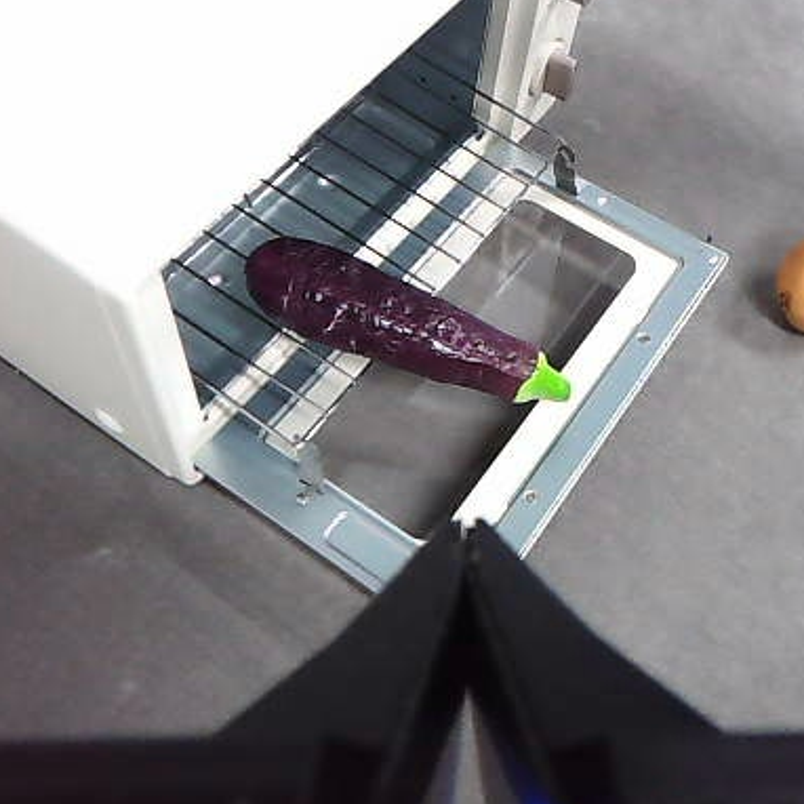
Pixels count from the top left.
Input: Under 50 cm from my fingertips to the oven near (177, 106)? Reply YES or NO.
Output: YES
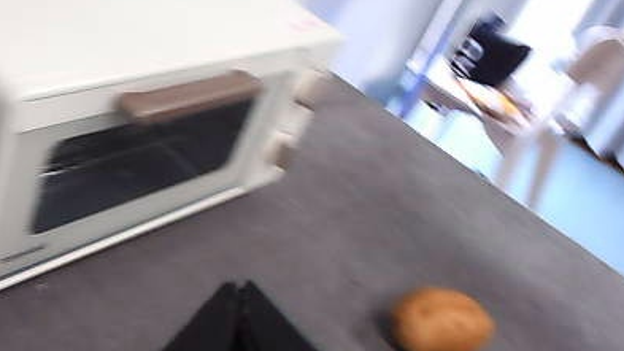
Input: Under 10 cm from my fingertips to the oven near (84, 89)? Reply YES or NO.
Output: NO
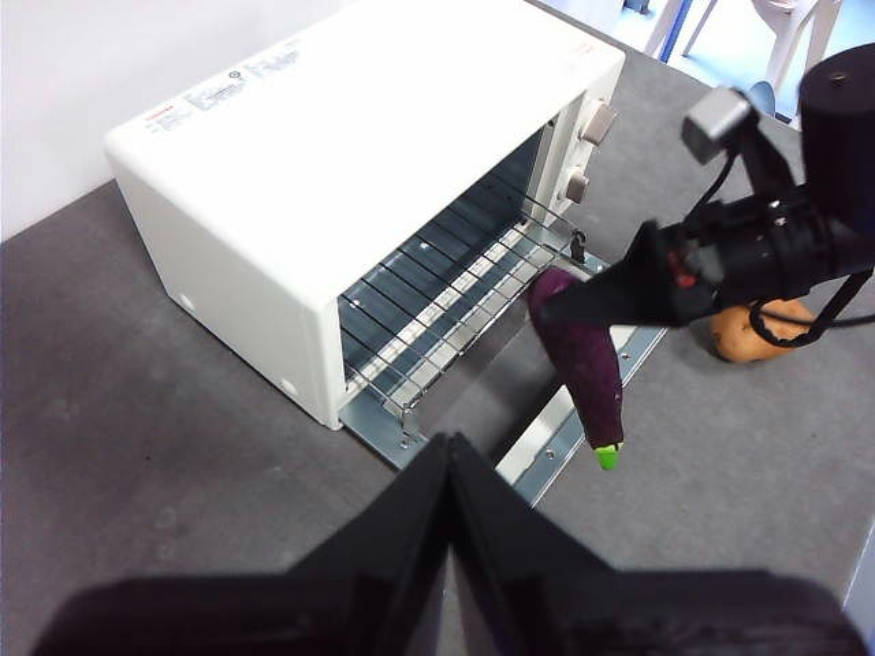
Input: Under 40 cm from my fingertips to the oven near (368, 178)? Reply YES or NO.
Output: YES
